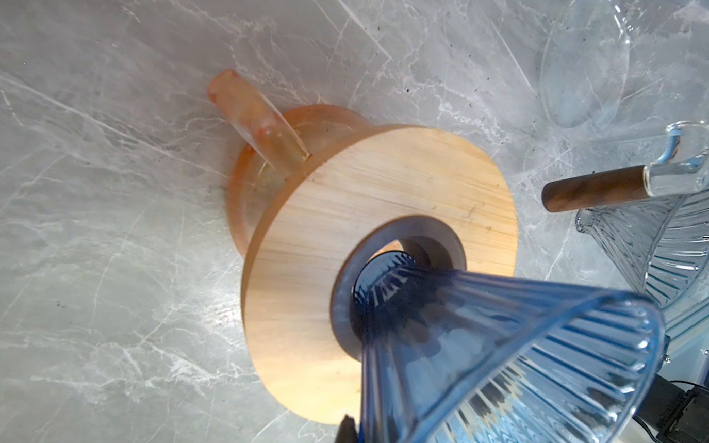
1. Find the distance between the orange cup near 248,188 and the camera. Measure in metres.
Roughly 0.197 m from the viewpoint.
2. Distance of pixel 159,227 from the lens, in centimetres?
Estimated at 18.7 cm.
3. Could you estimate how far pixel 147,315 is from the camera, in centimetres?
19.7 cm from the camera.
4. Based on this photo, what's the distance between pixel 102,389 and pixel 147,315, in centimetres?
They're about 4.8 cm apart.
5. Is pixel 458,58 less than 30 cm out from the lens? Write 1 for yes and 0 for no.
1
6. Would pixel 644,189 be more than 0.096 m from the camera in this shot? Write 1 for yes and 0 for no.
1
